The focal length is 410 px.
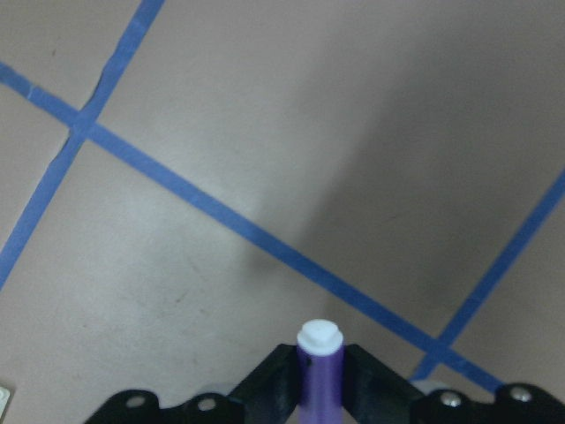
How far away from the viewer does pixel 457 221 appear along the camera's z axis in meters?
0.231

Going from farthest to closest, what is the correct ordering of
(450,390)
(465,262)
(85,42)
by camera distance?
1. (465,262)
2. (85,42)
3. (450,390)

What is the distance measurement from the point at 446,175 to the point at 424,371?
11.8 centimetres

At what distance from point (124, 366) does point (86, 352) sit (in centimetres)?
2.3

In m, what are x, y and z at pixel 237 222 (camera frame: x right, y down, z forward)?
(-0.026, 0.005, 0.230)

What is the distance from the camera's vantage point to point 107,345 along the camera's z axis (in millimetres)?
241

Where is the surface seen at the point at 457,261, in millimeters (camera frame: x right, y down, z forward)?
(99, 28, 235)

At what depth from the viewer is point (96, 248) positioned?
23.2cm

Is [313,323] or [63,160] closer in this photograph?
[313,323]

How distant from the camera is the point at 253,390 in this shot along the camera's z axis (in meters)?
0.115

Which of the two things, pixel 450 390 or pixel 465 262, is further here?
pixel 465 262

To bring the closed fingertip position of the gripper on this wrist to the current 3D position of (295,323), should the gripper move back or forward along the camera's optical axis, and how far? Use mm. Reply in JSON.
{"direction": "forward", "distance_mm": 80}

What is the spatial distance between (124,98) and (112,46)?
0.088 feet

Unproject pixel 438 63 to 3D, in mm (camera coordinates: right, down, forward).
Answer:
(81, -80, 217)

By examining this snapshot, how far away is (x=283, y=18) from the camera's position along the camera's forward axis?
0.696 feet

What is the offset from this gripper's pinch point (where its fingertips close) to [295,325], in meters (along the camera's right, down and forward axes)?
(-0.006, 0.008, 0.080)

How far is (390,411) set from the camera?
11.5 cm

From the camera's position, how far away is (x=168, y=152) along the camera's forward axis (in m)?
0.224

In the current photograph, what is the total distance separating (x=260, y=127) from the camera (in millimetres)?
222

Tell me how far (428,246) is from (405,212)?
0.024 meters

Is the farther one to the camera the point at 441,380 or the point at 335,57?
the point at 441,380

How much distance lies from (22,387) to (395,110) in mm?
271

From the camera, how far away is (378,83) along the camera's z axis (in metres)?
0.218

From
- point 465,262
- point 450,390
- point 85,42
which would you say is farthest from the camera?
point 465,262

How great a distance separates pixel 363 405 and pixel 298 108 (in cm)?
15.6

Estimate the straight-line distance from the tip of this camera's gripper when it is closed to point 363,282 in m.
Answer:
0.085

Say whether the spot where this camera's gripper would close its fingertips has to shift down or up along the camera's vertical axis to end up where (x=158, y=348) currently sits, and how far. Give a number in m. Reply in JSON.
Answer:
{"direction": "down", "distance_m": 0.022}
